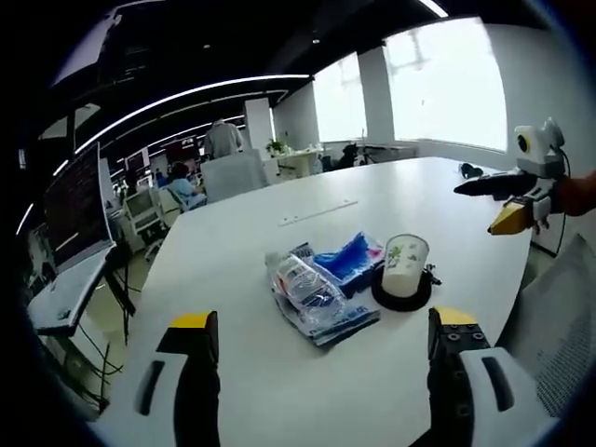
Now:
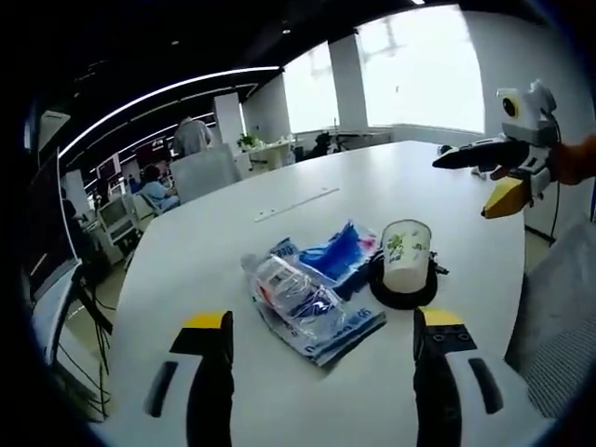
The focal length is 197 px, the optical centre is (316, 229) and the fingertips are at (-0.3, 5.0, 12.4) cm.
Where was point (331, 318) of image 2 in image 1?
[333, 309]
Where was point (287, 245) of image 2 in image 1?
[305, 248]
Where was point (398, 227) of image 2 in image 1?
[399, 240]
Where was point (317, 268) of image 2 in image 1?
[327, 268]
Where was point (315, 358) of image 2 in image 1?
[314, 338]
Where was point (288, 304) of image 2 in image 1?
[300, 294]
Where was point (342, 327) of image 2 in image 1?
[341, 318]
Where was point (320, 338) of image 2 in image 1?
[323, 324]
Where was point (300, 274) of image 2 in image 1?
[312, 271]
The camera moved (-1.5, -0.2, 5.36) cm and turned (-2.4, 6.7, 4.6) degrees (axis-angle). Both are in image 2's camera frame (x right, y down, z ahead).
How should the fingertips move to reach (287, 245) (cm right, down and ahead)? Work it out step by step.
Same point in image 1: (305, 248)
Lens distortion: small
Without the rotation = (305, 248) rotated by (2.4, -6.7, -4.6) degrees = (283, 242)
Disparity in x = 283 - 287 = -4 px, too small to triangulate
Depth by eye ~ 34.9 cm
Right of the camera ~ -5.3 cm
Down from the camera ~ 2.8 cm
From the fingertips = (right, down, depth) - fingertips = (-5.3, 2.8, 34.9) - (-0.3, 5.0, 12.4) = (-5.0, -2.2, 22.5) cm
Would closing now pinch that exact spot? no
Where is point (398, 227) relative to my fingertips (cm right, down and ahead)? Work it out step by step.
Same point in image 1: (399, 240)
Lens distortion: small
Without the rotation = (399, 240) rotated by (2.4, -6.7, -4.6) degrees = (373, 226)
Disparity in x = 373 - 398 = -25 px
Pixels from centre = 373 - 316 = 57 px
Depth = (focal length * move right - pixels from centre * move ahead) / disparity = (197 * (-1.5) - 57 * 5.36) / (-25) = (-295.5 - 305.52) / (-25) = -601.02 / (-25) = 24.0 cm
Right of the camera ~ 10.5 cm
Down from the camera ~ -0.2 cm
From the fingertips = (right, down, depth) - fingertips = (10.5, -0.2, 24.0) - (-0.3, 5.0, 12.4) = (10.8, -5.2, 11.6) cm
Would closing now pinch that exact spot? no
